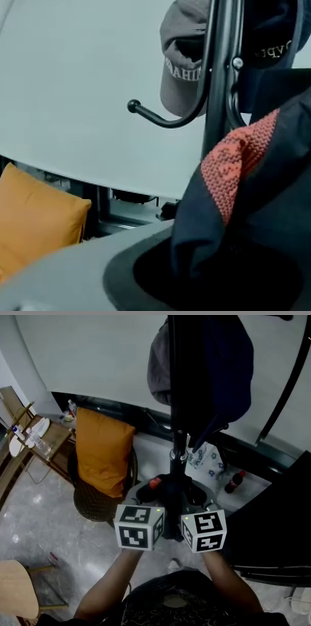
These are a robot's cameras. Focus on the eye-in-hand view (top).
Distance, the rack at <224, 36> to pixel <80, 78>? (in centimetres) Straight line: 64.2 centimetres.
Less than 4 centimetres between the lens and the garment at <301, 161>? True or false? false
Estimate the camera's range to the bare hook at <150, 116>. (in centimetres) Roughly 21.7 centimetres from the viewpoint.
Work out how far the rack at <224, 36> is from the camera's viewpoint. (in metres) I'd say 0.131 metres.
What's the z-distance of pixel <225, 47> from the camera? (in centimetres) Somewhere near 13.2 centimetres.
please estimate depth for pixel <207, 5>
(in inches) It's about 6.1 inches away.
